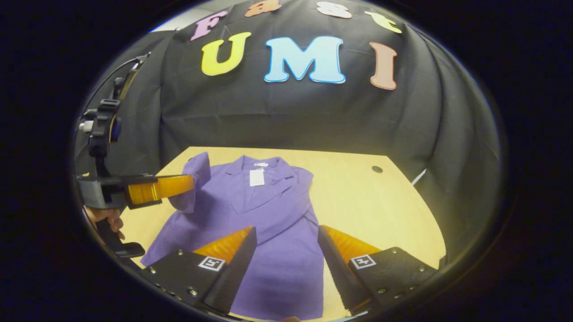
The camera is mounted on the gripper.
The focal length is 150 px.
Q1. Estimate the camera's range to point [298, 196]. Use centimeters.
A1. 35.9cm

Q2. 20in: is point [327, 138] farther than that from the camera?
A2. Yes

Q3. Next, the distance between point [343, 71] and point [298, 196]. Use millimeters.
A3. 586mm

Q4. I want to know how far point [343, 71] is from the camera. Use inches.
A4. 17.8in

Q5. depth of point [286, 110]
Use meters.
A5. 0.596m

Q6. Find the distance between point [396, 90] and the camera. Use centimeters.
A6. 44.7cm

